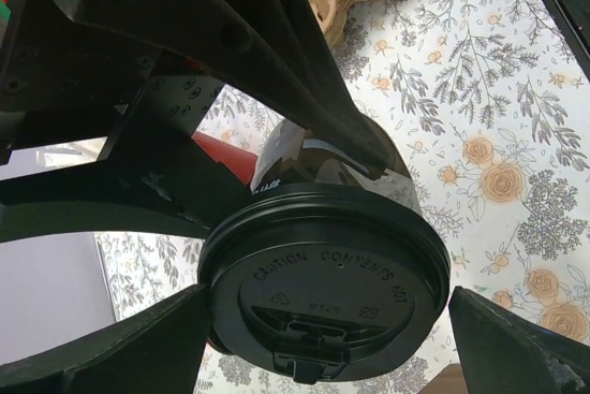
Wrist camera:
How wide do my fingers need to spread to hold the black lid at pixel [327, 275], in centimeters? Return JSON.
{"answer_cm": 7.6}
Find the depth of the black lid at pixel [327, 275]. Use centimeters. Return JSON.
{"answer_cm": 12.9}
